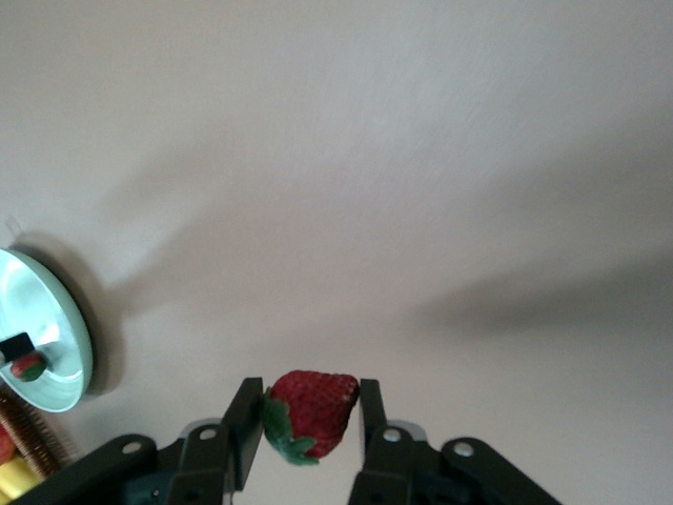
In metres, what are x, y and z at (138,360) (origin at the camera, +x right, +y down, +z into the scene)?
(-0.205, 0.108, 0.412)

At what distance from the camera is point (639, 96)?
185mm

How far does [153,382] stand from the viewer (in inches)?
16.19

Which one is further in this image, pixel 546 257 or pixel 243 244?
pixel 243 244

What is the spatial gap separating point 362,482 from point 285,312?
224 mm

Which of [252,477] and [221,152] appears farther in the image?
[252,477]

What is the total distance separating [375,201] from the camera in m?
0.254

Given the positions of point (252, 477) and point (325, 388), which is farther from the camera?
point (252, 477)

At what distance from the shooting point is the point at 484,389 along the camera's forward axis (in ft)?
0.843

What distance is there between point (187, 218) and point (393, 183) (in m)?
0.176

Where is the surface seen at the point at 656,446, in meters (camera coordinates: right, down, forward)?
(0.175, 0.106, 0.222)

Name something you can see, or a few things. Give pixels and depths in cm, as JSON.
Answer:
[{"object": "held strawberry", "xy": [307, 413], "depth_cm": 13.3}]

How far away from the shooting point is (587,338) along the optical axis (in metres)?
0.222

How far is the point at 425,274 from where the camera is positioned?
0.831ft

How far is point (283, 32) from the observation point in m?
0.249

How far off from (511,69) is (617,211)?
88 mm

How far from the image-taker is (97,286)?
1.337 ft

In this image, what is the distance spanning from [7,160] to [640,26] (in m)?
0.529
